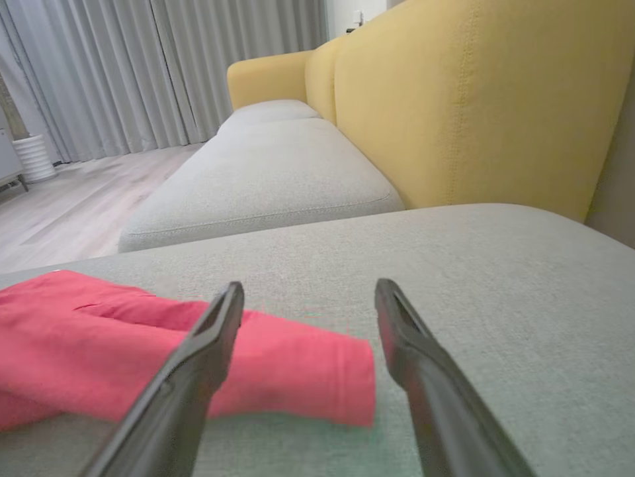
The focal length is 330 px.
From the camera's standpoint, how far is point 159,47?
3.103m

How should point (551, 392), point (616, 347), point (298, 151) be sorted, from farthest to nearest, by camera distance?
point (298, 151) > point (616, 347) > point (551, 392)

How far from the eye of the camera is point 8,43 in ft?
9.456

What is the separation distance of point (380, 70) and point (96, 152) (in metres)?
3.589

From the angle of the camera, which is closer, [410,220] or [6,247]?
[410,220]

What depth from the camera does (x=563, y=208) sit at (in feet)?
1.959

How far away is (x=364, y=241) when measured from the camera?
14.27 inches

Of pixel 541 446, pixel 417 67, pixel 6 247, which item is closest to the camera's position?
pixel 541 446

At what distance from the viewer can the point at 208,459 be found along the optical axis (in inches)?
6.18

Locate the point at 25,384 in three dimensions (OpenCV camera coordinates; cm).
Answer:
(-15.5, 7.7, 15.7)

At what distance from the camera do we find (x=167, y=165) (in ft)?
8.600

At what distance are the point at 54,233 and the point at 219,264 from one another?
1.730 metres

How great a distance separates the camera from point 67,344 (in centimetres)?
16.4

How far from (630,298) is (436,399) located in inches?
11.17

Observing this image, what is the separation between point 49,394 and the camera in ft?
0.519

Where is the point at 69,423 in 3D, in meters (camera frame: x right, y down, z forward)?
(-0.150, 0.112, 0.179)

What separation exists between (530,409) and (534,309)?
9.2 centimetres

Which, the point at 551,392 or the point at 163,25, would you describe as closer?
the point at 551,392

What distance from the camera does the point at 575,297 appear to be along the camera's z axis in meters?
0.252

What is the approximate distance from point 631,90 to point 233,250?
2.172ft

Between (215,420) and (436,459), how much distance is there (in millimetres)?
153

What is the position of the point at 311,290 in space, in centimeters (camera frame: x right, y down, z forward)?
(-0.5, 4.5, 27.8)

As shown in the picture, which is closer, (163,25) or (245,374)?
(245,374)
